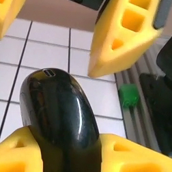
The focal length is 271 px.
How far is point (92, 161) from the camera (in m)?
0.077
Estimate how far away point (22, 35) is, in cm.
63.0
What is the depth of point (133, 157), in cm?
7.2
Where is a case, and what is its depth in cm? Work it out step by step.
Location: (59, 139)
Endpoints: (38, 142), (97, 125)
Span in the image = sqrt((97 - 38)**2 + (142 - 125)**2) = 61 px
Physical span ~ 1.8 cm
Depth = focal length * physical span / span in the image = 271 * 1.8 / 61 = 8.0 cm
